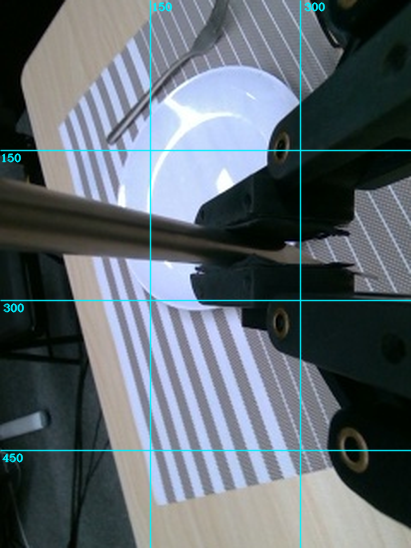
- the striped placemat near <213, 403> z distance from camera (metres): 0.310
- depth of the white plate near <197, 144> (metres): 0.334
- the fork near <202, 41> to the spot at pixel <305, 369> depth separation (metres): 0.079
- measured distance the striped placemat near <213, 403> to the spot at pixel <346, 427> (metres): 0.266
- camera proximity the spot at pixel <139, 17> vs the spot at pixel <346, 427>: spot at pixel <346, 427>
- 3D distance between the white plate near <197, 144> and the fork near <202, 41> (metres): 0.097
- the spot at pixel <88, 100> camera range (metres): 0.445
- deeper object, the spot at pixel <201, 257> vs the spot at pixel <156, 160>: spot at pixel <156, 160>
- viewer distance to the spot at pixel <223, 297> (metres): 0.090
